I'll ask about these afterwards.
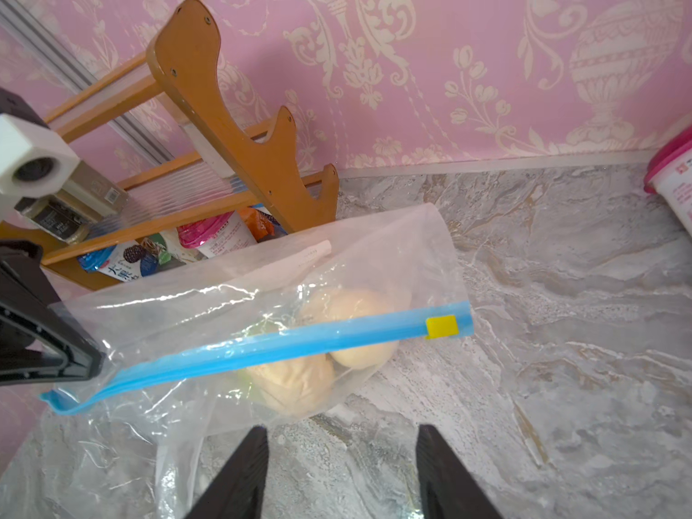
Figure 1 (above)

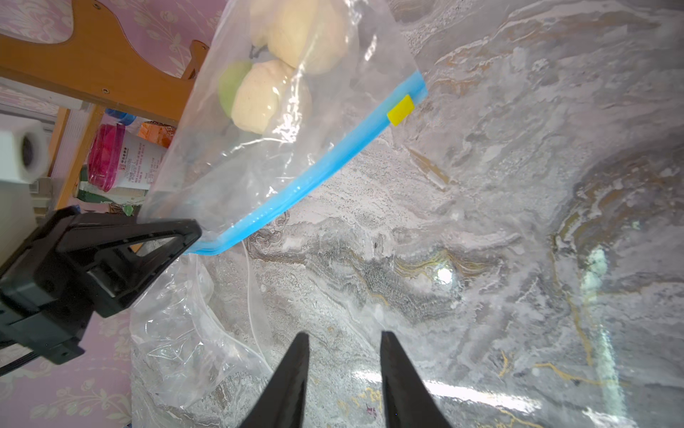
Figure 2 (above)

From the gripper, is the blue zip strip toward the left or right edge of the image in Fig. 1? Left
